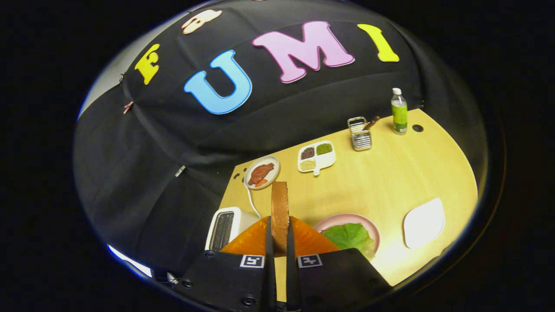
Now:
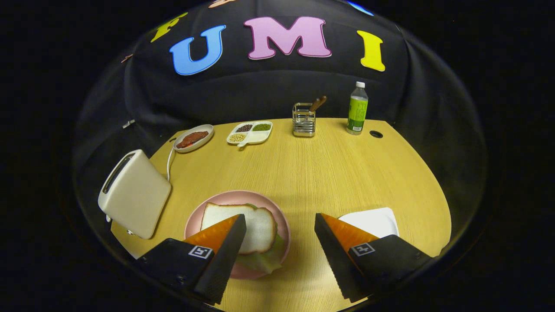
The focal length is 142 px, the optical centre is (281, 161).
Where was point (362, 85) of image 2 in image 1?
[398, 91]
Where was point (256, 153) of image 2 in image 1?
[331, 175]
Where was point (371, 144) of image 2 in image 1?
[417, 141]
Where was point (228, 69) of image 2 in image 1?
[265, 98]
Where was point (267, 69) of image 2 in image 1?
[305, 89]
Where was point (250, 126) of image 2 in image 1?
[312, 150]
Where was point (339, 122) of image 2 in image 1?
[385, 124]
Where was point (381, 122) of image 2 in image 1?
[416, 111]
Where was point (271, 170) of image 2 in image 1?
[352, 189]
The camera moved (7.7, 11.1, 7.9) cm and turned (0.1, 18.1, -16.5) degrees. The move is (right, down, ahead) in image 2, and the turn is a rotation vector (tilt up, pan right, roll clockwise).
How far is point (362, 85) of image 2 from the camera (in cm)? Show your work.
In image 1: (398, 91)
Lens distortion: too large to triangulate
Estimated depth ~ 33.1 cm
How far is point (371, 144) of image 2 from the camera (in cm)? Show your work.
In image 1: (417, 141)
Lens distortion: too large to triangulate
Estimated depth ~ 40.2 cm
